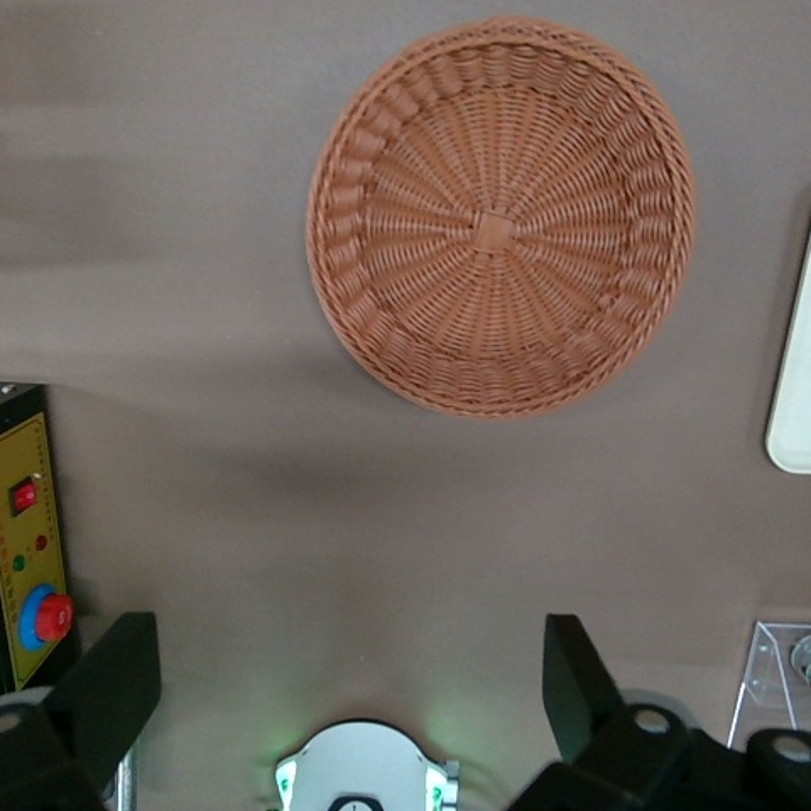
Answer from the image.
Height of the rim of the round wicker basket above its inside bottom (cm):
4.9
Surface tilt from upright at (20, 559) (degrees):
1
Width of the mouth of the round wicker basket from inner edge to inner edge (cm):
27.5
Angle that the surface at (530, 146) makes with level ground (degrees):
3
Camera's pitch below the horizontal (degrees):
73
